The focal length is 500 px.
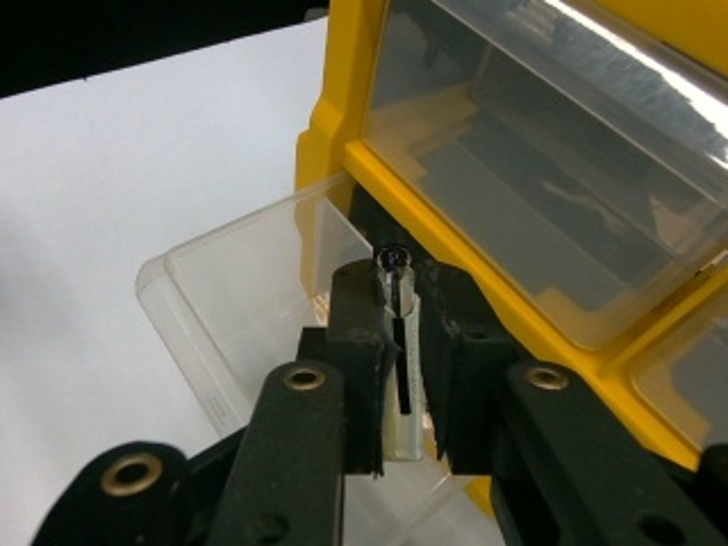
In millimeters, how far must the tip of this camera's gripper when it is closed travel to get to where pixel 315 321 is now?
175

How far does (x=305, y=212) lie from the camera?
203 mm

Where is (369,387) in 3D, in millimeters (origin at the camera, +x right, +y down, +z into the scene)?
(1, 17, 75)

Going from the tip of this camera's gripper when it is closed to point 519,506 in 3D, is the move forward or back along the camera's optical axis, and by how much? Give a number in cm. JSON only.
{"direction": "back", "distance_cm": 4.6}

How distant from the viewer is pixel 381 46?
6.36 inches

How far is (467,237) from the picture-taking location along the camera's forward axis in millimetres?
169

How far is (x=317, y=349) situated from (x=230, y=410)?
0.223ft

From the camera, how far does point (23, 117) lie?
0.347m

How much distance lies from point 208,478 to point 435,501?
0.090 metres

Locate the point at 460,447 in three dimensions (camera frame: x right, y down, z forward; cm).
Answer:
(1.5, 2.7, 7.8)

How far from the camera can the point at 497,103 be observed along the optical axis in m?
0.137

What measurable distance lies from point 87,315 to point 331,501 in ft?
0.863

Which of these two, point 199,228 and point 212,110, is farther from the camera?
point 212,110

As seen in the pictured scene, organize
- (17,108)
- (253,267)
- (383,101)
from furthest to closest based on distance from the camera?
(17,108), (253,267), (383,101)

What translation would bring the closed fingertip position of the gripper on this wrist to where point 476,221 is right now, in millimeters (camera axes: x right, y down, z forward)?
(30, -23, 50)

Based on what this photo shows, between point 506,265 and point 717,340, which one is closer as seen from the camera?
point 717,340

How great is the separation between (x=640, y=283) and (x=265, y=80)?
1.202 ft

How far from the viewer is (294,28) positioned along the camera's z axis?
47.1 cm

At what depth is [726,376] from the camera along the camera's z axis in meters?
0.120

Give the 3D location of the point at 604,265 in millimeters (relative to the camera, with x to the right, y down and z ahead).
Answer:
(63, -2, 131)

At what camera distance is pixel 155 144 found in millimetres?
351

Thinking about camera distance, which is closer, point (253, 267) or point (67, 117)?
point (253, 267)

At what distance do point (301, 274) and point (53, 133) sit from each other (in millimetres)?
237

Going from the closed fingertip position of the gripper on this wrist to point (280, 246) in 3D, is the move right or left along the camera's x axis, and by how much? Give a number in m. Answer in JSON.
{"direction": "left", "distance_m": 0.043}

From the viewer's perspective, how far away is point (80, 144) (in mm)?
340

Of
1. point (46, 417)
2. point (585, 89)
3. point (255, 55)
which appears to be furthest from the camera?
point (255, 55)
